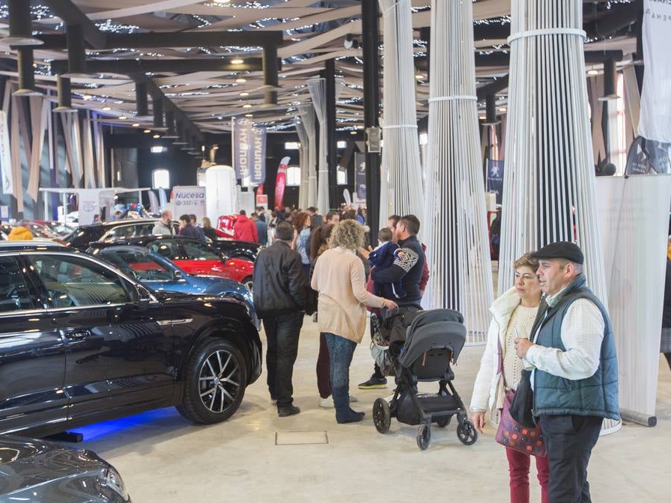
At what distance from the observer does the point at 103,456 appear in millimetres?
6567

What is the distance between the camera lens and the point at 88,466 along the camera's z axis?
3.67 metres

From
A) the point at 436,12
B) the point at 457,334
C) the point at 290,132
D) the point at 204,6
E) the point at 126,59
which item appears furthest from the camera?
the point at 290,132

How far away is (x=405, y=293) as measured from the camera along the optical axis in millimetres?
8209

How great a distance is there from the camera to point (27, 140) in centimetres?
4252

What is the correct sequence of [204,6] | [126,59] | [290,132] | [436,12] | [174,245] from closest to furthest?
[436,12] < [174,245] < [204,6] < [126,59] < [290,132]

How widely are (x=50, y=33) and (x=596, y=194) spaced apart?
22003mm

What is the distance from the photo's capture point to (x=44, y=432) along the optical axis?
6.04 m

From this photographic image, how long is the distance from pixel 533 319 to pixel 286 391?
3.91 metres

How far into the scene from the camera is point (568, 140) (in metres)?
7.11

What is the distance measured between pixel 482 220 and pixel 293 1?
48.4ft

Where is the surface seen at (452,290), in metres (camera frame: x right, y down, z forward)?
(1.52, 0.51, 11.25)

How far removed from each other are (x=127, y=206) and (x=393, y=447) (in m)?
32.4

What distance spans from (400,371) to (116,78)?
32.7 meters

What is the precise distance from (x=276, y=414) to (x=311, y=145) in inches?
1538

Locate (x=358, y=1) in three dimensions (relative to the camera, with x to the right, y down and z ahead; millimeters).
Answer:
(629, -6911, 24210)

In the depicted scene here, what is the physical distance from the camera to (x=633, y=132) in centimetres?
3484

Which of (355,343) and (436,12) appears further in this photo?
(436,12)

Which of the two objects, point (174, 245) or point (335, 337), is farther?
point (174, 245)

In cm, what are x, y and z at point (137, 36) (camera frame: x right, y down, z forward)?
(-578, -628, 2534)

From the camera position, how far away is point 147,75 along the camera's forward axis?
1340 inches

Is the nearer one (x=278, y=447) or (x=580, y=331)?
(x=580, y=331)

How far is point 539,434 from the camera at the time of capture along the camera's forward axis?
13.6 ft
